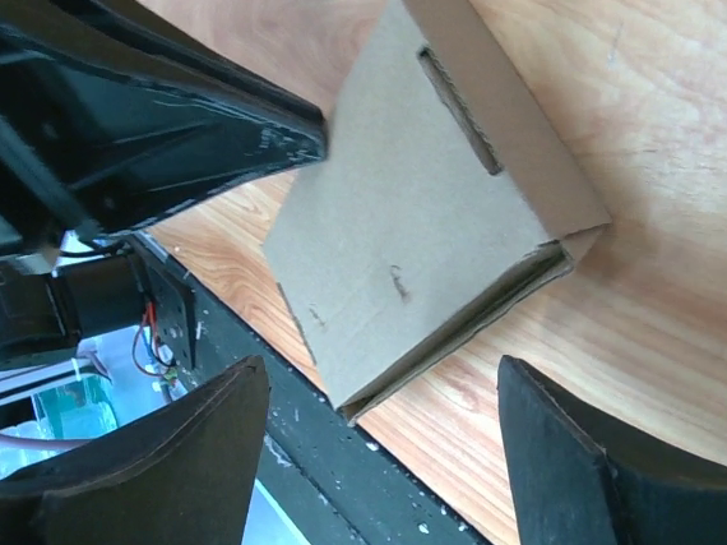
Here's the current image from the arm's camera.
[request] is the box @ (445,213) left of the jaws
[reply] No
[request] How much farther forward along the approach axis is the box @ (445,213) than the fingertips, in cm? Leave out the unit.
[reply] 2.9
